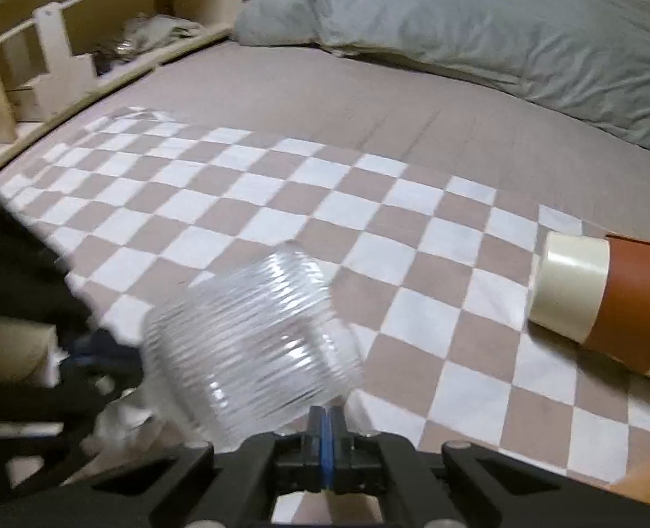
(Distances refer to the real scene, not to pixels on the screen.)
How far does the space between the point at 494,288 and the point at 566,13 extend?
0.801 metres

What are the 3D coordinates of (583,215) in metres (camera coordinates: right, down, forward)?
(0.326, -0.071, 0.441)

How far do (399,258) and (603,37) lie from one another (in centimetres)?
80.4

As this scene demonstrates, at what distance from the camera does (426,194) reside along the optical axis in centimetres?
31.2

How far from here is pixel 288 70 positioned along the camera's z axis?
29.04 inches

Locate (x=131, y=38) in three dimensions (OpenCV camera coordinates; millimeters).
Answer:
(-418, -507, 722)

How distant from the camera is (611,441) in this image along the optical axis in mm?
164

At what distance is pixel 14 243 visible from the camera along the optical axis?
122 millimetres

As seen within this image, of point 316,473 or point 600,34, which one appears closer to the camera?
point 316,473

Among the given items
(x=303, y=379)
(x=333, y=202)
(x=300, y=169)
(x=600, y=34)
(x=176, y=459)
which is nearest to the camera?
(x=176, y=459)

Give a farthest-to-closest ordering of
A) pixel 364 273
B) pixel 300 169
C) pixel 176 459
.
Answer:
pixel 300 169
pixel 364 273
pixel 176 459

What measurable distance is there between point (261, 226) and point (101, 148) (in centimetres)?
25.0

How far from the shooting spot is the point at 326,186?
32.0 centimetres

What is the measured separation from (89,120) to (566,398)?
0.735 metres

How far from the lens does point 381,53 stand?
790 millimetres

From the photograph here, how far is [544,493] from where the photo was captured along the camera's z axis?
0.190ft

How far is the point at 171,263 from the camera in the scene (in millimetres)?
261

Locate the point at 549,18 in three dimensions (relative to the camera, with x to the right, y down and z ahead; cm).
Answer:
(45.5, -52.7, 64.3)

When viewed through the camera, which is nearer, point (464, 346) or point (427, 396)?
point (427, 396)

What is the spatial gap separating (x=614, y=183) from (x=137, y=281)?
633mm

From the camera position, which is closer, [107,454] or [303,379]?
[303,379]

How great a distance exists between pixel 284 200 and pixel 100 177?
19.5cm

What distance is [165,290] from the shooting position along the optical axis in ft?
0.801
